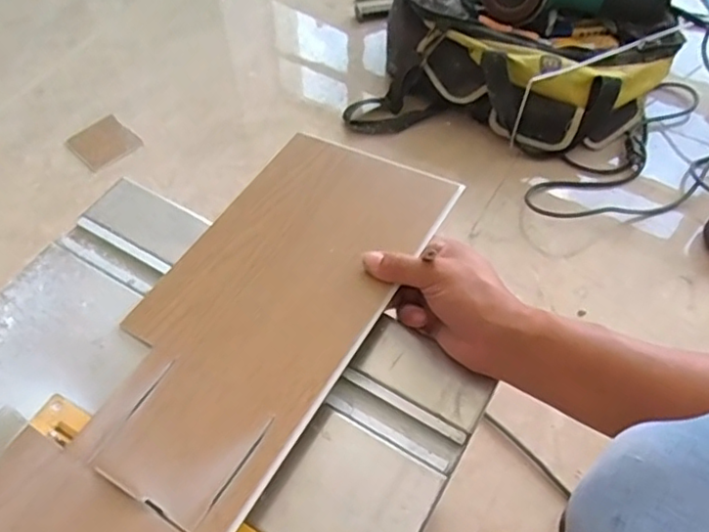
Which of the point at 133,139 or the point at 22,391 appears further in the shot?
the point at 133,139

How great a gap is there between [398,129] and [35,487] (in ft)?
2.393

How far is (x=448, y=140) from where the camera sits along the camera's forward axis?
3.131 ft

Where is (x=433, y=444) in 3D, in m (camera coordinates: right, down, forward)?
(0.057, 0.130, 0.447)

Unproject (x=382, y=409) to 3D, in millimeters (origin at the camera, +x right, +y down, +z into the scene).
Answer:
(21, 107, 460)

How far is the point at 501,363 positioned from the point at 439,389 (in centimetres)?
5.2

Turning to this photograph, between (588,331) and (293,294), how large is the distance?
0.730 feet

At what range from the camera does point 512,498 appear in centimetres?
68.5

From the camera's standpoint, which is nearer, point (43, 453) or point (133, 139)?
point (43, 453)

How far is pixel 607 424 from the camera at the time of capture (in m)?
0.421

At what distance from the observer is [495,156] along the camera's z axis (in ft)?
3.091

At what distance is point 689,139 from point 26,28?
1.212 metres

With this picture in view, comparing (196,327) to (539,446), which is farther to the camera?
(539,446)

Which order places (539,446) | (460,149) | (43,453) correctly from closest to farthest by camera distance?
(43,453) < (539,446) < (460,149)

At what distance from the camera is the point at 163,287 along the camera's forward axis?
0.515 metres

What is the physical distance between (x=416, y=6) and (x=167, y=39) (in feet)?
1.572

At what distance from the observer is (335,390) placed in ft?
1.527

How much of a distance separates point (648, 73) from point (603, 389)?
0.664 metres

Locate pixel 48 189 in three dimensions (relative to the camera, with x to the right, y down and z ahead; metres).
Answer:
(-0.462, -0.116, 0.927)

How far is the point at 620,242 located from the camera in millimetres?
838

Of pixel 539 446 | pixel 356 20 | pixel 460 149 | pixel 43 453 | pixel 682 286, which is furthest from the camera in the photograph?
pixel 356 20

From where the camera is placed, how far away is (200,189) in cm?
91.8

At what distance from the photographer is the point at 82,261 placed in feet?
1.742
